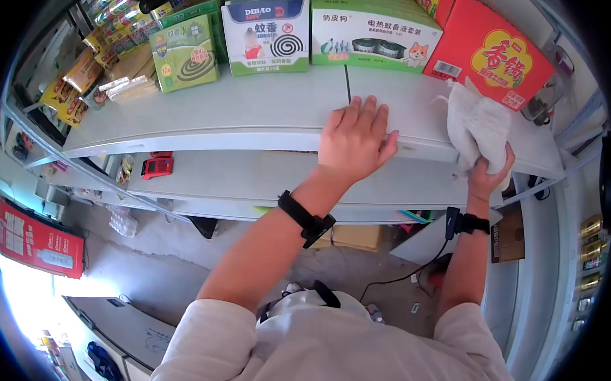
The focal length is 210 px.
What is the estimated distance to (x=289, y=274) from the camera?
1.44 metres

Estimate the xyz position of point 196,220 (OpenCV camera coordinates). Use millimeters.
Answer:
(-761, 214, 1280)

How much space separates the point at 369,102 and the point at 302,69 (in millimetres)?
131

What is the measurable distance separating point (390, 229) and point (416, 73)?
4.260ft

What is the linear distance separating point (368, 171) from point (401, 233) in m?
1.28

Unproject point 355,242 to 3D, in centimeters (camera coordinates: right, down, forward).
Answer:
(34.9, 36.4, 138.2)

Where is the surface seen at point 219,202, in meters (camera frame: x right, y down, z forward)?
(-0.418, 0.059, 0.933)

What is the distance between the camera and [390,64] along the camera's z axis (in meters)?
0.31

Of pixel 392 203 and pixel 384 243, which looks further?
pixel 384 243

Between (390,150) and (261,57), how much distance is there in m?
0.26

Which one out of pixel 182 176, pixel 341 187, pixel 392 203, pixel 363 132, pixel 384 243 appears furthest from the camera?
pixel 384 243

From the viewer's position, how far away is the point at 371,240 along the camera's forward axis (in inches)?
53.74

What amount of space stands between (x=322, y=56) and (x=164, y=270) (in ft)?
6.21

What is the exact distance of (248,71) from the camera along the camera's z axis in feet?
1.02

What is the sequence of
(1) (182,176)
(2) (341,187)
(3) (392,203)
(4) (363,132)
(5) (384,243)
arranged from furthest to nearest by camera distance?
1. (5) (384,243)
2. (3) (392,203)
3. (1) (182,176)
4. (2) (341,187)
5. (4) (363,132)

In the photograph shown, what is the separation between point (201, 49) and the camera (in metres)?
0.26

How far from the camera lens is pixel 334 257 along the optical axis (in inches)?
58.76

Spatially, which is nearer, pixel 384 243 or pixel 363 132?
pixel 363 132

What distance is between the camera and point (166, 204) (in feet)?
3.32

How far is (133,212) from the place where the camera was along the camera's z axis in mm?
1473

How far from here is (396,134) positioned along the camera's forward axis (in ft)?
0.87

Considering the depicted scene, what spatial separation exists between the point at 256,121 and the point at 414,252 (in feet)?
5.06
